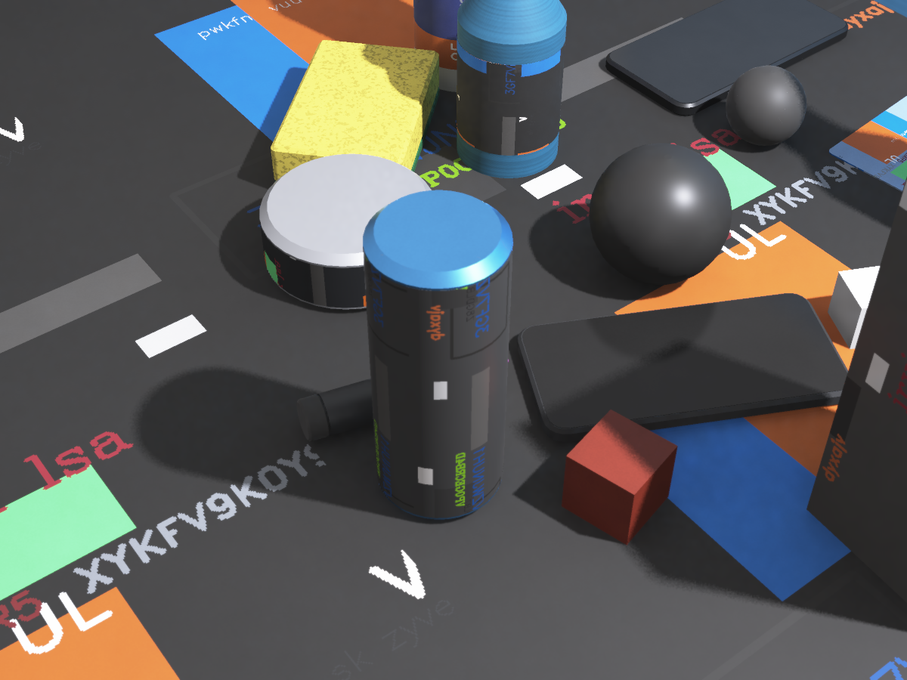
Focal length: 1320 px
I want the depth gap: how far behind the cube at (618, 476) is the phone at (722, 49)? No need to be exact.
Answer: Approximately 10 inches.
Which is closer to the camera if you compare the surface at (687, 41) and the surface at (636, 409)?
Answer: the surface at (636, 409)
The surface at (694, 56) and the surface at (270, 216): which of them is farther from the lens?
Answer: The surface at (694, 56) is farther.
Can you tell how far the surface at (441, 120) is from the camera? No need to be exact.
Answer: I'd estimate 29 inches.
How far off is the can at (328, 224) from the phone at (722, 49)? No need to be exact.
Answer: 12 inches
